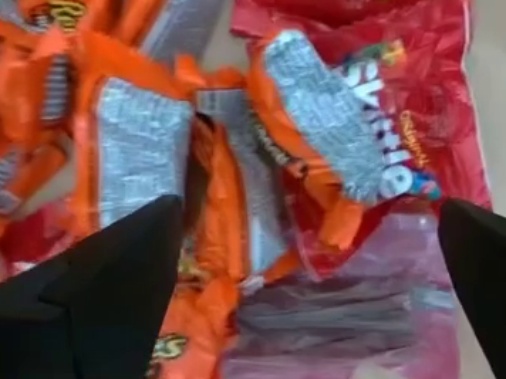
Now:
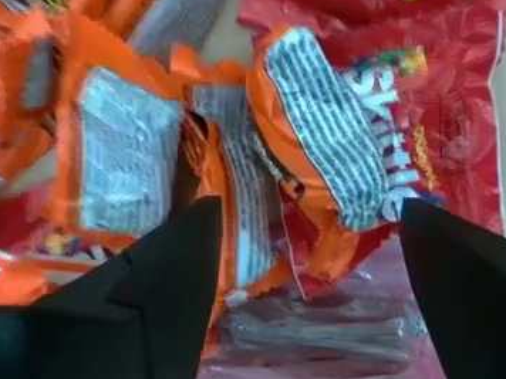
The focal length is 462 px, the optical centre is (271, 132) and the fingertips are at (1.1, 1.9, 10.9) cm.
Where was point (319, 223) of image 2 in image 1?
[324, 201]
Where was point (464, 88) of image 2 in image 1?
[440, 73]
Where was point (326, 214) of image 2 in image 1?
[330, 190]
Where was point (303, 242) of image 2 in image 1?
[308, 230]
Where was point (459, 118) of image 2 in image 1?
[439, 100]
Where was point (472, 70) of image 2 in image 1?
[446, 56]
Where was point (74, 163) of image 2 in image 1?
[92, 172]
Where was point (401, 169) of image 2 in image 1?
[392, 150]
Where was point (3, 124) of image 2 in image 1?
[28, 136]
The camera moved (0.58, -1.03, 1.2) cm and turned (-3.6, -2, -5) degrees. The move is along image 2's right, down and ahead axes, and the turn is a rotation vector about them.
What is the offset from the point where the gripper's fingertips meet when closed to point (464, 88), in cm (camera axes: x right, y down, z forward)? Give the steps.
In image 1: (440, 73)
Lens distortion: small
Corrected for the turn = (440, 73) rotated by (3.6, 2, 5) degrees = (466, 58)
Parallax in y = 58 - 88 = -30 px
Pixels from centre = 58 - 132 = -74 px
Depth = (focal length * move down - pixels from centre * move ahead) / parallax = (462 * (-1.03) - (-74) * 1.2) / (-30) = (-475.86 - (-88.8)) / (-30) = -387.06 / (-30) = 12.9 cm
Right of the camera = (x - centre x) * depth / focal length = (464 - 271) * 12.9 / 462 = 5.4 cm
Down from the camera = (y - centre y) * depth / focal length = (88 - 132) * 12.9 / 462 = -1.2 cm
From the fingertips = (right, down, depth) - fingertips = (5.4, -1.2, 12.9) - (1.1, 1.9, 10.9) = (4.3, -3.1, 2.0) cm
Between the fingers? no
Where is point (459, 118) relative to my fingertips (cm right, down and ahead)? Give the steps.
In image 1: (439, 100)
Lens distortion: small
Corrected for the turn = (439, 100) rotated by (3.6, 2, 5) degrees = (462, 86)
Parallax in y = 86 - 118 = -32 px
Pixels from centre = 86 - 132 = -46 px
Depth = (focal length * move down - pixels from centre * move ahead) / parallax = (462 * (-1.03) - (-46) * 1.2) / (-32) = (-475.86 - (-55.2)) / (-32) = -420.66 / (-32) = 13.1 cm
Right of the camera = (x - centre x) * depth / focal length = (459 - 271) * 13.1 / 462 = 5.3 cm
Down from the camera = (y - centre y) * depth / focal length = (118 - 132) * 13.1 / 462 = -0.4 cm
From the fingertips = (right, down, depth) - fingertips = (5.3, -0.4, 13.1) - (1.1, 1.9, 10.9) = (4.2, -2.3, 2.2) cm
Between the fingers? no
